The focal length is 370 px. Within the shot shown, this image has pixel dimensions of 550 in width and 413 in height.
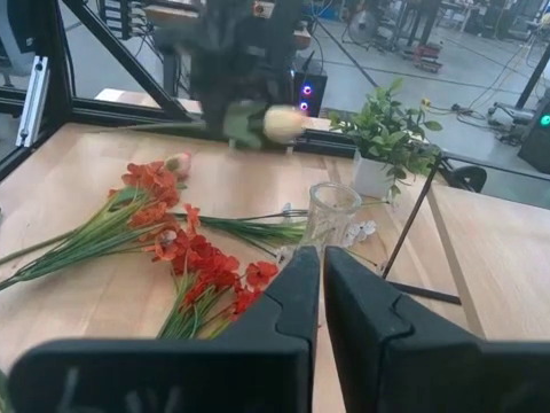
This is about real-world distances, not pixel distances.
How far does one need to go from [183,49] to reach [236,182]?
239 millimetres

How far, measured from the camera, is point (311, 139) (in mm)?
721

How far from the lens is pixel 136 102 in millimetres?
717

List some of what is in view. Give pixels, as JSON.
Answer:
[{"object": "pale yellow bloom", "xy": [283, 123]}]

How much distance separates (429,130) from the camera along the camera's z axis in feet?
1.85

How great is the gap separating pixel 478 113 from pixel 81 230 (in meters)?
4.21

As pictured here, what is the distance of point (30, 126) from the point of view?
22.47 inches

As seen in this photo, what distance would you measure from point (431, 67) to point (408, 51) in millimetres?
434

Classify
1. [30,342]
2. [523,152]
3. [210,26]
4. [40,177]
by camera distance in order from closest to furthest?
1. [30,342]
2. [210,26]
3. [40,177]
4. [523,152]

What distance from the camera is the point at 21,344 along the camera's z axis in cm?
31.5

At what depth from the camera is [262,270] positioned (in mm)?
423

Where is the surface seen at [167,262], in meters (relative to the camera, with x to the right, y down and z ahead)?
(-0.121, 0.063, 0.421)

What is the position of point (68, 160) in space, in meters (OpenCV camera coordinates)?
(-0.310, -0.070, 0.558)

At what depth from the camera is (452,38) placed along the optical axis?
423.5 centimetres

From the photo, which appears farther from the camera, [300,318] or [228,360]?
[300,318]

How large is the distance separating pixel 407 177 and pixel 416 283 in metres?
0.17

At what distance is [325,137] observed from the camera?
73.4 cm

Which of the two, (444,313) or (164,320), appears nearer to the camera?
(164,320)
